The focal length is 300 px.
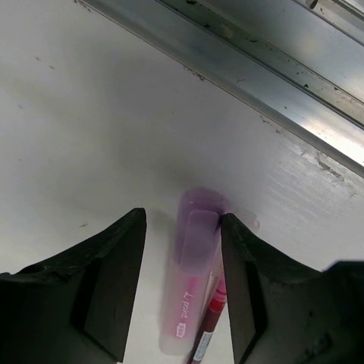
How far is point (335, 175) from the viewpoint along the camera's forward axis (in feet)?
0.460

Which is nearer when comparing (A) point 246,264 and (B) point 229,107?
(A) point 246,264

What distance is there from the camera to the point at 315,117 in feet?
0.434

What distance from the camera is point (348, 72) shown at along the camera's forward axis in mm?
123

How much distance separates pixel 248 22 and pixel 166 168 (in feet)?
0.250

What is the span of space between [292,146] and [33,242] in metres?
0.165

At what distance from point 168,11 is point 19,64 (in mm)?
77

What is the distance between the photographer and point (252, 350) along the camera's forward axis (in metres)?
0.074

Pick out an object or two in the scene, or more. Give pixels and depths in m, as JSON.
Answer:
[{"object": "thin red pen", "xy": [207, 336], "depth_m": 0.189}, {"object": "purple marker", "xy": [193, 281], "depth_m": 0.162}]

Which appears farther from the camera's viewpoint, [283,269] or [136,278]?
[136,278]

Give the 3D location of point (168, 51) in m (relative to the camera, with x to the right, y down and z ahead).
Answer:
(-0.006, -0.058, 0.133)

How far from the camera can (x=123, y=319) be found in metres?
0.109

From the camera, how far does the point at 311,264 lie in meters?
0.162

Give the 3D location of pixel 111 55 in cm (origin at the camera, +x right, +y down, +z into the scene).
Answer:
(-3.2, -5.8, 13.7)

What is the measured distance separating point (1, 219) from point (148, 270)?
0.319 feet

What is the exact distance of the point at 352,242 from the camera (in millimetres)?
152

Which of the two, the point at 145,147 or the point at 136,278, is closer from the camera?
the point at 136,278

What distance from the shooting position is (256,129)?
0.455ft
